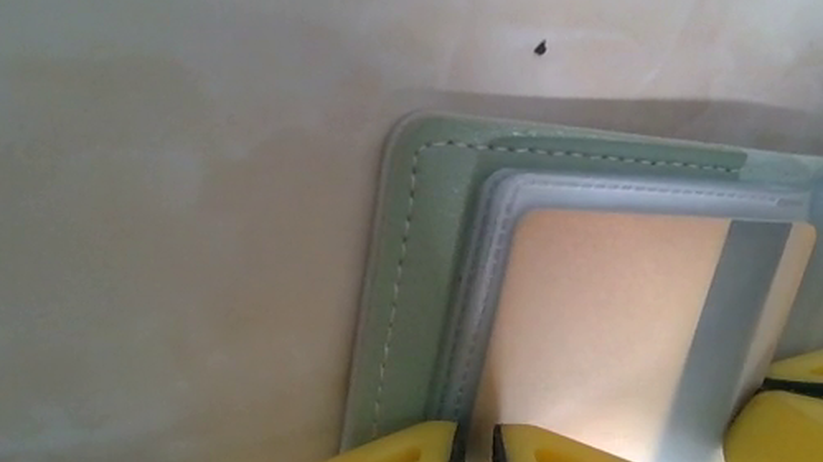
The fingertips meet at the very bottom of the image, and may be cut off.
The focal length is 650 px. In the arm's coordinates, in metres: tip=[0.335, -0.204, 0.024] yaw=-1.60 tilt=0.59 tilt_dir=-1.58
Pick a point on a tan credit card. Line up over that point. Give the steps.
Tan credit card: pixel (619, 327)
Spot straight below the gripper: (472, 444)
Offset right in the picture ~ 0.025 m
Offset up in the picture ~ 0.013 m
Picture right, in the arm's axes = (cos(yaw), sin(yaw)) = (cos(-1.60), sin(-1.60)) = (-0.029, -1.000)
Picture up, in the arm's axes = (-sin(yaw), cos(yaw)) = (1.000, -0.029)
Move = offset right * picture right + offset up * picture up = 0.025 * (-0.029, -1.000) + 0.013 * (1.000, -0.029) = (0.012, -0.025) m
Target = tip + move = (0.335, -0.204) + (0.012, -0.025) = (0.347, -0.229) m
Distance to move = sqrt(0.012**2 + (-0.025)**2) = 0.028 m
Lined up before the move (within 0.02 m)? 0.028 >= 0.02, so no
